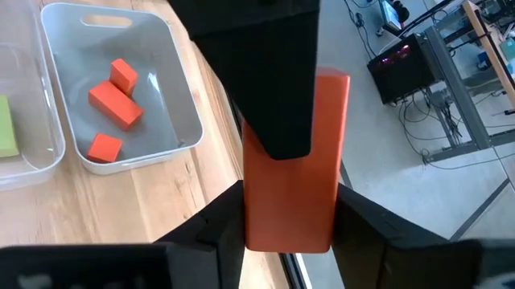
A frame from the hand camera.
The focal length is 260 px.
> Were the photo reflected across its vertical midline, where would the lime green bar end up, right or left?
Right
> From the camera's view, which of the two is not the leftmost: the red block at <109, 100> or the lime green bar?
The red block
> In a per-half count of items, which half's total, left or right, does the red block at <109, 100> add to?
Left
